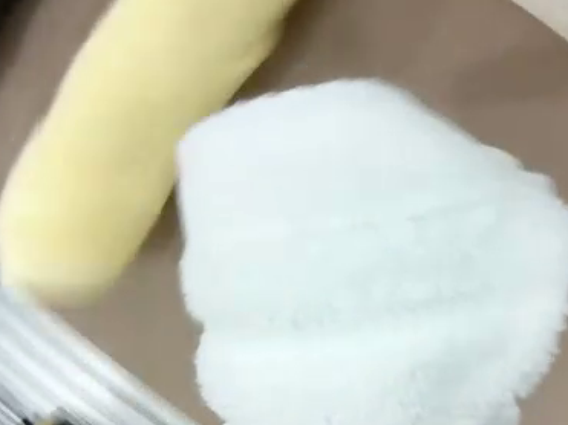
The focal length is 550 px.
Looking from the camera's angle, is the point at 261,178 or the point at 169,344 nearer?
the point at 261,178

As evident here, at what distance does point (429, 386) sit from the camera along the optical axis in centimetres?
8.3

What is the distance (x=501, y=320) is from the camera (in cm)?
8.4

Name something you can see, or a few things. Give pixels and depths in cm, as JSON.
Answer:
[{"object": "white roll", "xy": [372, 324], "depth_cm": 8.4}]

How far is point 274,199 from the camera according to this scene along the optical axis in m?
0.091

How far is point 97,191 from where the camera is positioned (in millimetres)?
255

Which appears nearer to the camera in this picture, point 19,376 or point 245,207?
point 245,207

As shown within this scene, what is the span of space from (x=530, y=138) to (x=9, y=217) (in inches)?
10.77

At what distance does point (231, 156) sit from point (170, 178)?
0.615ft

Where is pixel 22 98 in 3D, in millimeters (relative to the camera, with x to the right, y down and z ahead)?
(-170, -76, 328)

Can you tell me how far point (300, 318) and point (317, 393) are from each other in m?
0.013

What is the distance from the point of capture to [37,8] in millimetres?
319

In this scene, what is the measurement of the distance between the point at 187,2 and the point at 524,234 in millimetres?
195

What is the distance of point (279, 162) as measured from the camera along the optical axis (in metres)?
0.095

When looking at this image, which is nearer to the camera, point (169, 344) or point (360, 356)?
point (360, 356)

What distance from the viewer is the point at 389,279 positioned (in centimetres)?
8.4

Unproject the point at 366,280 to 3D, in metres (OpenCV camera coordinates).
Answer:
(0.013, 0.010, 0.084)

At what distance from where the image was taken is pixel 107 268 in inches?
10.98
